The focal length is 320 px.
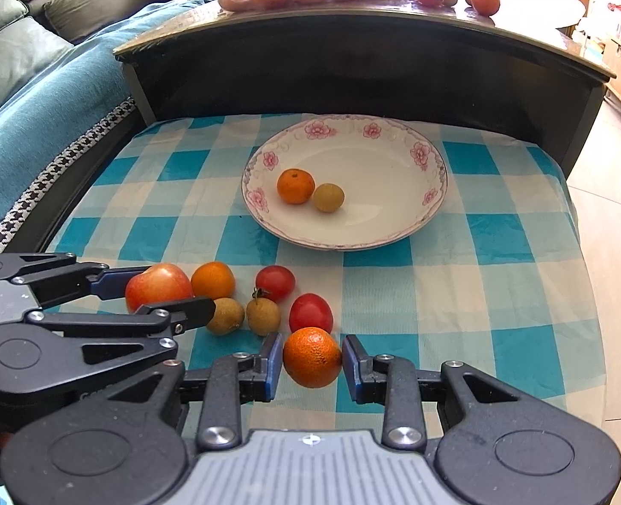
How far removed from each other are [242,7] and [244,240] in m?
0.28

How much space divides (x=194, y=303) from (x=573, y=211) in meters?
0.37

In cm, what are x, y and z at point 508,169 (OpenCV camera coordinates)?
(21.5, -9.3, 29.0)

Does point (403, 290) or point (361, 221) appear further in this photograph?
point (361, 221)

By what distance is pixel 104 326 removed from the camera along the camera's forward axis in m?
0.11

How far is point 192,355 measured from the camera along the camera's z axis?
0.22 meters

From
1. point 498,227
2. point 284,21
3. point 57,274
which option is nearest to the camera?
point 57,274

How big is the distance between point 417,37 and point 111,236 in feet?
1.27

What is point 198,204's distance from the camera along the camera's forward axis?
314 mm

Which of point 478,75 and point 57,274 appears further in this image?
point 478,75

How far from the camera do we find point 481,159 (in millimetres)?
305

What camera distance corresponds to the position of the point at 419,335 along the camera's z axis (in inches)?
8.21

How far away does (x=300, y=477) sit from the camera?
0.146 feet

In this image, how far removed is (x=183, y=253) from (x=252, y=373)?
8.25 inches

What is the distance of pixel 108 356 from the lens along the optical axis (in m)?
0.10

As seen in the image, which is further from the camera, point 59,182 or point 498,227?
point 59,182

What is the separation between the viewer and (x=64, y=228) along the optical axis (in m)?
0.31

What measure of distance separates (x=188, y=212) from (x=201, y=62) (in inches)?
8.27

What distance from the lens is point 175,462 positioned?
0.143 ft

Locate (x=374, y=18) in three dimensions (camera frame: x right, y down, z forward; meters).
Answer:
(0.063, -0.234, 0.249)

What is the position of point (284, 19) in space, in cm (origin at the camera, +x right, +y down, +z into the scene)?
(-2.7, -24.7, 27.1)

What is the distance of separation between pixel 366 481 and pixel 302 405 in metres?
0.16

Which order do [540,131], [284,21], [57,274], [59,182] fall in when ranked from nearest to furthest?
[57,274]
[284,21]
[540,131]
[59,182]
